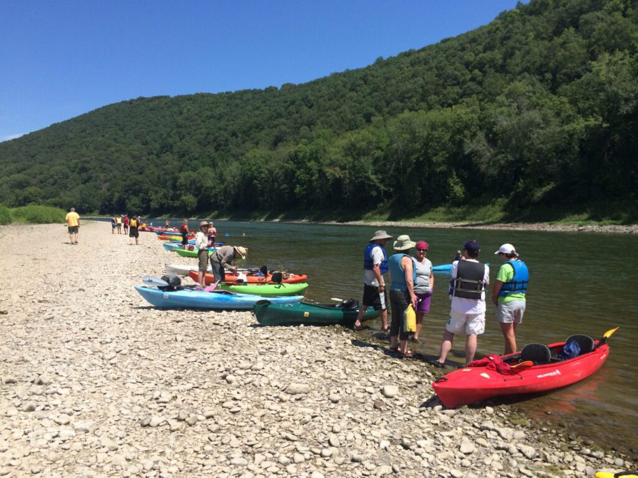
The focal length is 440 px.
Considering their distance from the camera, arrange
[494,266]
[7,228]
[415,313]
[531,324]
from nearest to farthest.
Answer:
1. [415,313]
2. [531,324]
3. [494,266]
4. [7,228]

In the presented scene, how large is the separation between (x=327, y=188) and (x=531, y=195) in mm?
37471

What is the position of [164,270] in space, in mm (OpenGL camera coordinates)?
(-6316, -1284, -17906)

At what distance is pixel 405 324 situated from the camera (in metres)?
7.41

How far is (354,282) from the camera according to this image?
1563 cm

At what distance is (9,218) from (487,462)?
5819cm

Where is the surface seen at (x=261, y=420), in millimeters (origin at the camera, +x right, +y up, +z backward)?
(-698, -2200, -5316)

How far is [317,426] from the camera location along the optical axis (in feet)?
17.1

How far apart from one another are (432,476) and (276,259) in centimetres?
1913

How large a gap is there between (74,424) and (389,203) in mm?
64712

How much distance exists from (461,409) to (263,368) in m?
3.00

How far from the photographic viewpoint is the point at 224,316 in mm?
10969

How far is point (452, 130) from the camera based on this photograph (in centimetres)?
6262

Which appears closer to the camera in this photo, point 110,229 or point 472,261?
point 472,261

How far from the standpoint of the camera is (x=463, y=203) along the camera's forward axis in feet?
187

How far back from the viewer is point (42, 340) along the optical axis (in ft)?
26.4

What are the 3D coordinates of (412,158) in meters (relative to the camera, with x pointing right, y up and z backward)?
(14.17, 12.19, -66.31)

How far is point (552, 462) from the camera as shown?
472 cm

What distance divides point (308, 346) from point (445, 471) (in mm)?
4238

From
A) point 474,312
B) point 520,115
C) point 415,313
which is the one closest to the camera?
point 474,312

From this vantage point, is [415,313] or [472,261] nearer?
[472,261]

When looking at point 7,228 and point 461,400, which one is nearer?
point 461,400

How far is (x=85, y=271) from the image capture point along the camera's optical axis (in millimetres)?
16672
